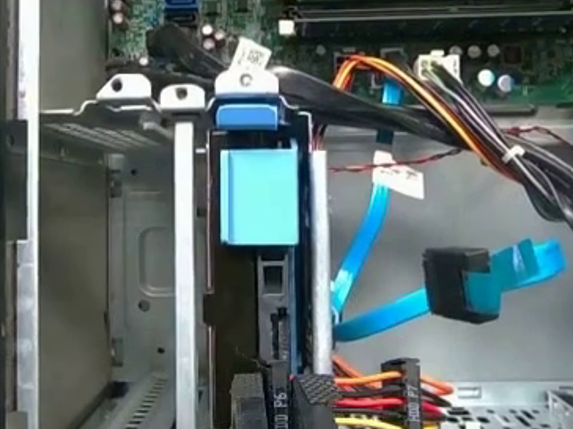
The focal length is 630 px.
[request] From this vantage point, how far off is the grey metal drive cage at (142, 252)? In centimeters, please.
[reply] Approx. 32.4 cm.
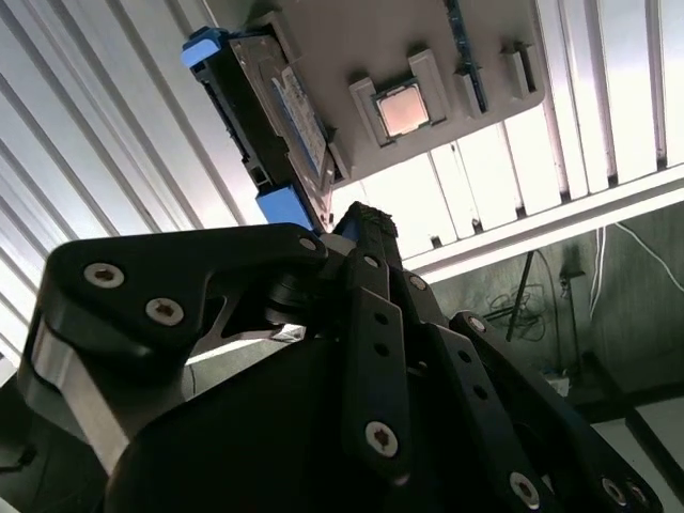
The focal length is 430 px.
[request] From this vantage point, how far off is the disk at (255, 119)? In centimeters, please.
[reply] Approx. 19.7 cm.
